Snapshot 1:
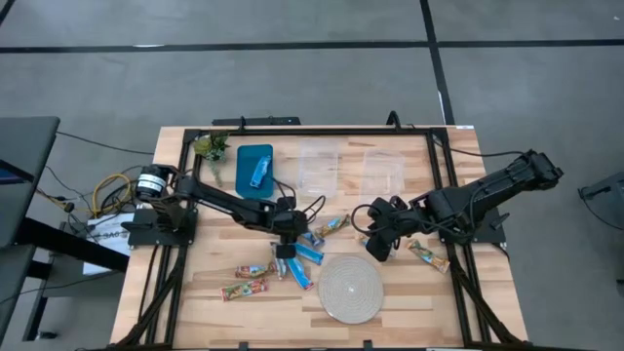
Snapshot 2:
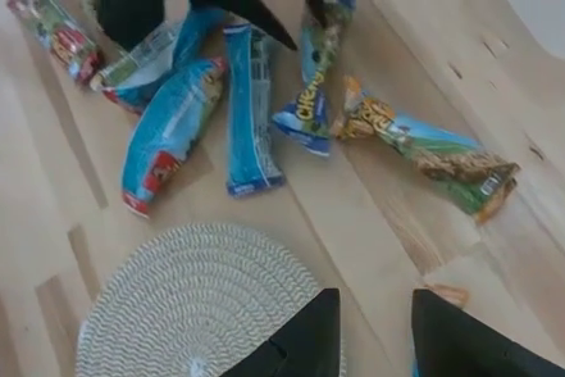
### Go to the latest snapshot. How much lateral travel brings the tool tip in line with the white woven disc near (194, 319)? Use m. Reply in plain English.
0.109 metres to the left, approximately.

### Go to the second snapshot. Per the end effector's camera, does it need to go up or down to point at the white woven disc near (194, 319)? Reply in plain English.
Down.

